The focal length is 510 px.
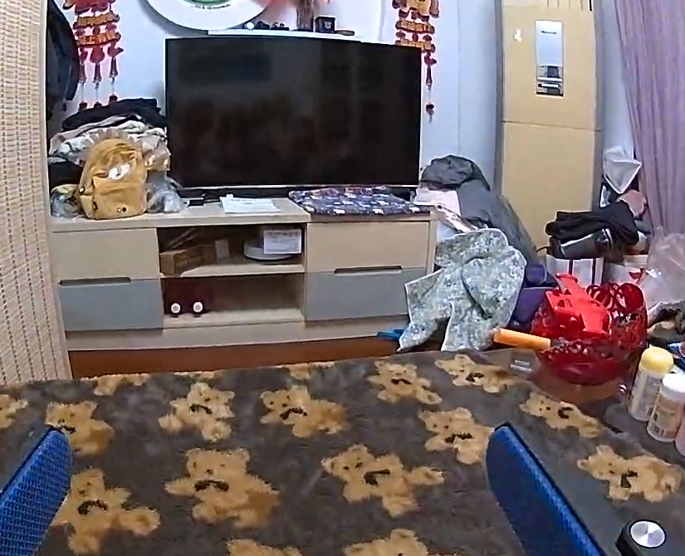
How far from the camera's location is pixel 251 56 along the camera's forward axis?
1898mm

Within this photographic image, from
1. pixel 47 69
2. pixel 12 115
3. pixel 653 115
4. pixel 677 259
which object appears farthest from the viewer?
pixel 653 115

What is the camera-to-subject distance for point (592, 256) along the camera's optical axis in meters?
1.832

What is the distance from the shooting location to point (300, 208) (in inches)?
71.59

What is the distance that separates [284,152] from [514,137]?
987 mm

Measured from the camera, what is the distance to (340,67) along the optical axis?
2012mm

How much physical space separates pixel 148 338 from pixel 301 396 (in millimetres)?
1188

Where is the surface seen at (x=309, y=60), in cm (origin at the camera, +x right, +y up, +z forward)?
(-12.0, 89.4, 196.9)

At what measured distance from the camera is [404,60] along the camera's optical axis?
2.085 meters

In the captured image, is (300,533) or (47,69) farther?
(47,69)

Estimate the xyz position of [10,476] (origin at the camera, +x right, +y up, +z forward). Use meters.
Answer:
(-0.065, -0.040, 0.081)

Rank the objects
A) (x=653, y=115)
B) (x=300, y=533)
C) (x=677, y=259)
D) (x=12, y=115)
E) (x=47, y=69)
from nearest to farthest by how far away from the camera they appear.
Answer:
(x=300, y=533) → (x=677, y=259) → (x=12, y=115) → (x=47, y=69) → (x=653, y=115)

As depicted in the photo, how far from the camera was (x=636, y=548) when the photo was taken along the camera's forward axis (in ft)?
0.219

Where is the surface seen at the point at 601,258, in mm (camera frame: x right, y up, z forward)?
(1039, 79, 1862)

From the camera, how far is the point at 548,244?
2042 millimetres

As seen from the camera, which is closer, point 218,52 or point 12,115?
point 12,115

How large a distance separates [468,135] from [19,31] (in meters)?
1.999

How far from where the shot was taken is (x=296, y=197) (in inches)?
77.68

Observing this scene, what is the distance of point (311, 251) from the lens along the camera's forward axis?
1767mm

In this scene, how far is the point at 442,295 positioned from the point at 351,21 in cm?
127.2

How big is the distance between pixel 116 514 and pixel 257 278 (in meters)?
1.465

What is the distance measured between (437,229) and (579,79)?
90.8 cm

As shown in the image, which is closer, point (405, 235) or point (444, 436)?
point (444, 436)
